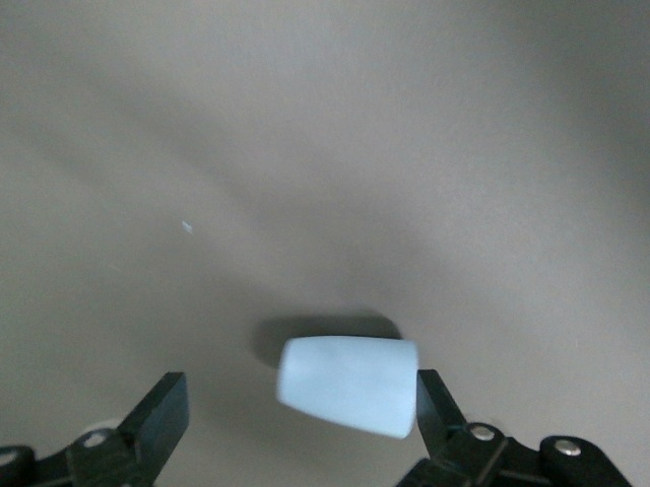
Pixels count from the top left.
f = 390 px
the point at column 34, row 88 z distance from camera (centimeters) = 28.2
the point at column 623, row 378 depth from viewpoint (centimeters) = 37.5
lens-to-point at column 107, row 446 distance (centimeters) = 10.3
